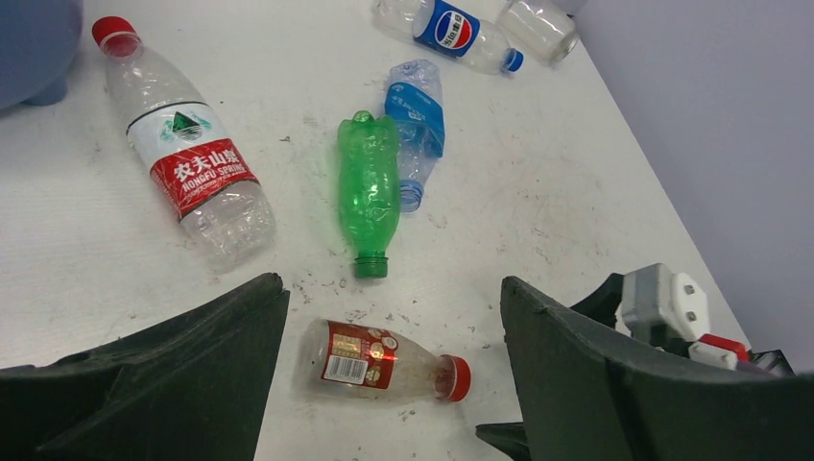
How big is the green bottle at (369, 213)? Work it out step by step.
Actual size ≈ 15.9 cm
Opposite edges: (368, 111), (370, 277)
Size in pixels = √((370 − 368)² + (277 − 111)²) = 166 px
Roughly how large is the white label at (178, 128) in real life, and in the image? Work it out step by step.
Actual size ≈ 6.5 cm
Opposite edges: (133, 146), (214, 115)
Size in pixels = √((214 − 133)² + (146 − 115)²) = 87 px
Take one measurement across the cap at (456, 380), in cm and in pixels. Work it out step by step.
Actual size ≈ 3.7 cm
Opposite edges: (455, 357), (458, 401)
Size in pixels = √((458 − 455)² + (401 − 357)²) = 44 px
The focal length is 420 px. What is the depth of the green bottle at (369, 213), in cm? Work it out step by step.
Distance from the camera = focal length × actual size ÷ size in pixels = 420 × 15.9 ÷ 166 = 40.2 cm
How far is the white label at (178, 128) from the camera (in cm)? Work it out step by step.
Distance from the camera = focal length × actual size ÷ size in pixels = 420 × 6.5 ÷ 87 = 31.4 cm
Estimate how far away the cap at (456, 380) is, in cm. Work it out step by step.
Distance from the camera = focal length × actual size ÷ size in pixels = 420 × 3.7 ÷ 44 = 35.3 cm
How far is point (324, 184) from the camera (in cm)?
42.5
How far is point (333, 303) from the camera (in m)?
0.379
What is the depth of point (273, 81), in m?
0.446
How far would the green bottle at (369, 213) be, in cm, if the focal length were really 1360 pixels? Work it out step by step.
Distance from the camera = focal length × actual size ÷ size in pixels = 1360 × 15.9 ÷ 166 = 130.3 cm
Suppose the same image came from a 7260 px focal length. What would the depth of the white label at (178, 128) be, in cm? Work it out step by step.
Distance from the camera = focal length × actual size ÷ size in pixels = 7260 × 6.5 ÷ 87 = 542.4 cm
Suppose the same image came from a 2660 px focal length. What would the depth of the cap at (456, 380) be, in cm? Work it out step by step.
Distance from the camera = focal length × actual size ÷ size in pixels = 2660 × 3.7 ÷ 44 = 223.7 cm
